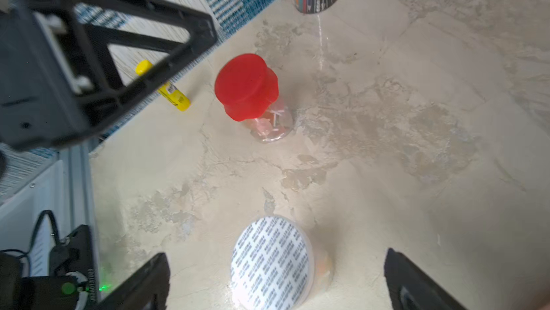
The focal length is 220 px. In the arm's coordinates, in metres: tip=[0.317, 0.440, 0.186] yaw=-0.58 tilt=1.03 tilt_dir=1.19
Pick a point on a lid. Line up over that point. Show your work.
Lid: pixel (246, 85)
Where the gripper would land: (303, 273)
Gap right in the picture: about -0.057 m
Gap up in the picture: about 0.165 m
Picture right, in the arm's axes = (cos(yaw), sin(yaw)) = (cos(-0.58), sin(-0.58)) = (0.836, -0.548)
Picture up, in the arm's axes = (-sin(yaw), cos(yaw)) = (0.548, 0.836)
Move = gap right * picture right + gap up * picture up = -0.057 * (0.836, -0.548) + 0.165 * (0.548, 0.836) = (0.043, 0.169) m
Goal = tip + move = (0.317, 0.440) + (0.043, 0.169) = (0.360, 0.609) m
Length of the move = sqrt(0.043^2 + 0.169^2) = 0.174 m
Lined up before moving (within 0.02 m)? 0.174 >= 0.02, so no
